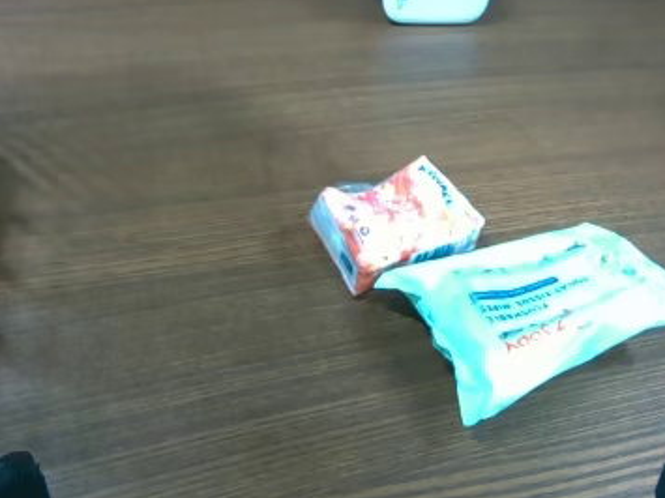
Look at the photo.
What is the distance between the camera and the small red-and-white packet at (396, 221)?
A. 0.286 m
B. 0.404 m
A
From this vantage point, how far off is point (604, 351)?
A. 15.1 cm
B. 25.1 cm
B
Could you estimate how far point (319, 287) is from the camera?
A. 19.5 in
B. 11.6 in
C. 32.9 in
B
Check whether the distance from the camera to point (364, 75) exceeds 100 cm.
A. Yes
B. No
B
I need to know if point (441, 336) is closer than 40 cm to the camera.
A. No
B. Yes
B
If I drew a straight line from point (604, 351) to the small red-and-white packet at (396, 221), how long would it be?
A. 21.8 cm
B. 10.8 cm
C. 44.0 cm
B
